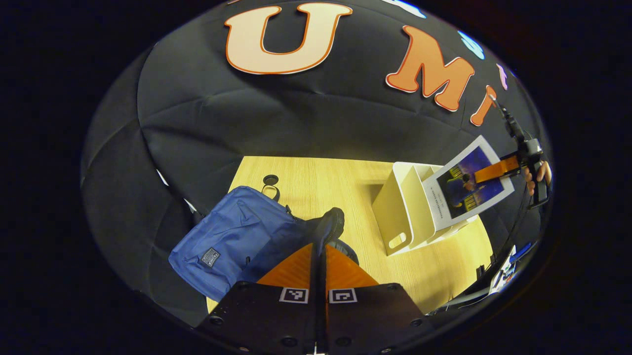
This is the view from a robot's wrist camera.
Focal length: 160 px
how far away is the surface at (x=240, y=225) from the camera in this shot
I need it in centimetres. Just the number. Answer: 31.5
Tell me if the surface at (x=402, y=74) is nearer to the camera than 20 centimetres. Answer yes or no. Answer: no
Estimate the distance from the camera to the surface at (x=426, y=125). I need it in centimetres. Just the number. Answer: 46.2
i need the depth for the surface at (x=246, y=230)
I need it in centimetres. Just the number. Answer: 31.2
Between the surface at (x=324, y=146) and the surface at (x=261, y=117), which is at greater depth? Answer: surface at (x=324, y=146)
